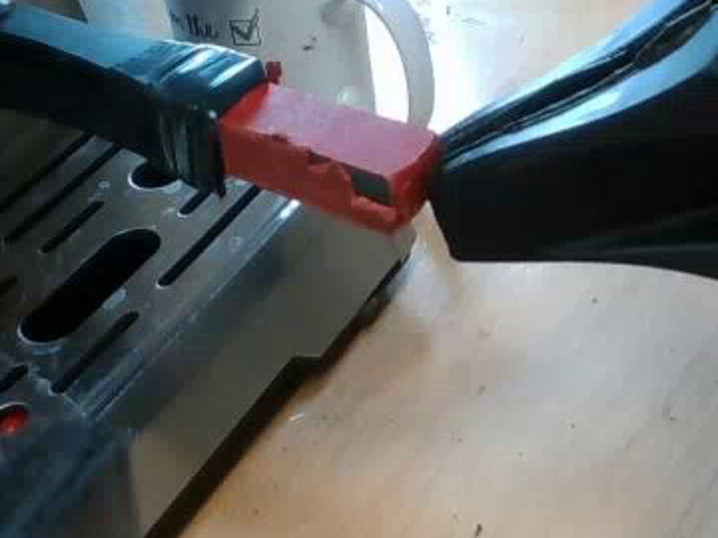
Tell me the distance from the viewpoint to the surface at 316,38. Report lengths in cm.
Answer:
47.9 cm
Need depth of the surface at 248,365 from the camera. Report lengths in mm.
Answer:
371 mm
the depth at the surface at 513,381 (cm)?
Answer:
40.4 cm
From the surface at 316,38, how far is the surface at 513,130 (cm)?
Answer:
24.8 cm
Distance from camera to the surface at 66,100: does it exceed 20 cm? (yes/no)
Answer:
Yes
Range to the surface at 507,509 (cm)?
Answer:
36.3 cm
